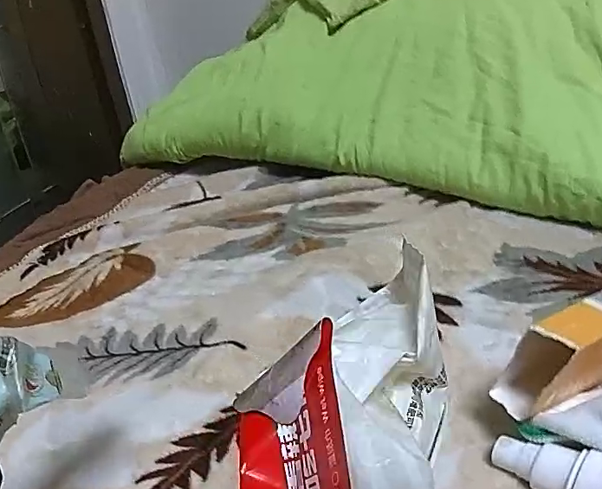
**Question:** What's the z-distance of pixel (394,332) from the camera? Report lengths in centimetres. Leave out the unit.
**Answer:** 11.8

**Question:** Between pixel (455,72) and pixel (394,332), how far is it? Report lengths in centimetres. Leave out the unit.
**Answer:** 44.9

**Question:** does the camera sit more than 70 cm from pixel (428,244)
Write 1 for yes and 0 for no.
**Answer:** 0

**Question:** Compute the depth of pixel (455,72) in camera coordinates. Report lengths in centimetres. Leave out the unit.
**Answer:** 49.9

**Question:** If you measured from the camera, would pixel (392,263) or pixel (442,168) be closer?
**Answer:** pixel (392,263)

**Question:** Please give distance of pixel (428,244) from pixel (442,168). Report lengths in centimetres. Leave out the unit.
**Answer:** 11.4

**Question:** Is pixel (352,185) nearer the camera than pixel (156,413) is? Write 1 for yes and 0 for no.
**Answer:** 0

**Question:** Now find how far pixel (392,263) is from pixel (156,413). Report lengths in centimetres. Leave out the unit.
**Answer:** 18.4

